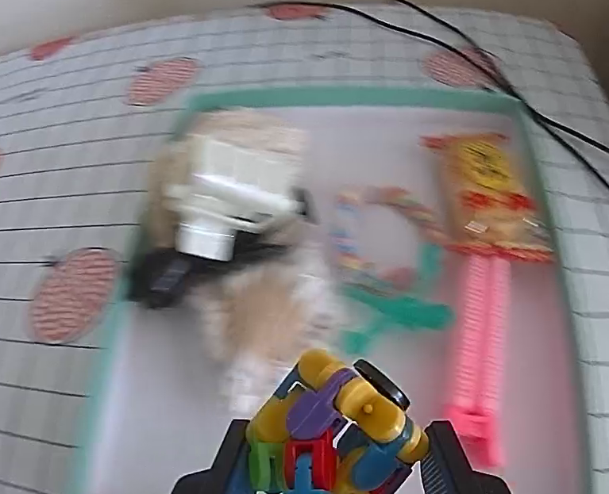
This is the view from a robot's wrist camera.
Q: What depth does the camera see the colourful block toy located at 330,450 at? Use mm.
A: 95 millimetres
Q: Depth check: which is nearer the camera, pixel 466,294 or the green-rimmed tray located at 349,98?
A: pixel 466,294
Q: Estimate how far from the lens pixel 285,457 is. Use mm.
A: 95 millimetres
Q: Estimate depth: pixel 211,276. Use mm.
A: 248 millimetres
Q: Distance of pixel 349,199 from the lens? Use mm.
A: 295 millimetres
Q: What's the distance to pixel 161,93 from the camera position? Use mm.
A: 395 millimetres
Q: Check whether the distance from the camera to pixel 401,70 exceeds 700 millimetres.
A: nope
Q: What's the depth to pixel 358,343? Use mm.
A: 233 millimetres
